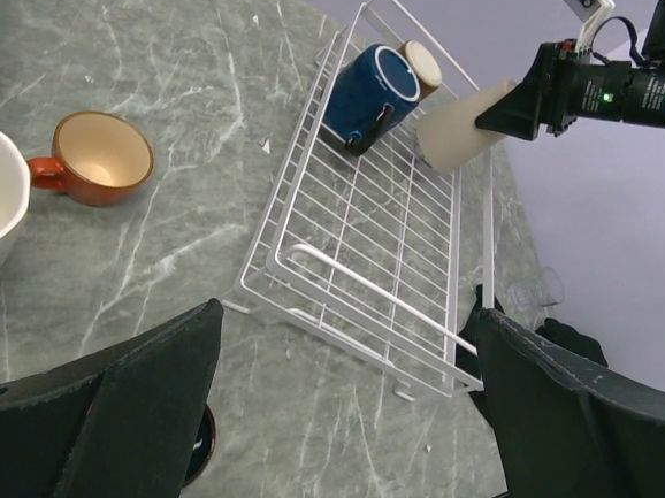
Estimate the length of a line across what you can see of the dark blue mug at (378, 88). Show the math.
Actual size: about 11.2 cm
Endpoints: (331, 129), (407, 64)
Size in the image = sqrt((407 - 331)^2 + (129 - 64)^2) = 100 px
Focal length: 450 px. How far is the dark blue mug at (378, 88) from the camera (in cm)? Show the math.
Distance = focal length * actual size / size in the image = 450 * 11.2 / 100 = 50.4 cm
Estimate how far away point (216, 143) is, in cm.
46.3
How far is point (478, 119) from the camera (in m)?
0.552
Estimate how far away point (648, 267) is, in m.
0.769
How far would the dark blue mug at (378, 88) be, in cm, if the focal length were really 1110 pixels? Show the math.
Distance = focal length * actual size / size in the image = 1110 * 11.2 / 100 = 124.3 cm
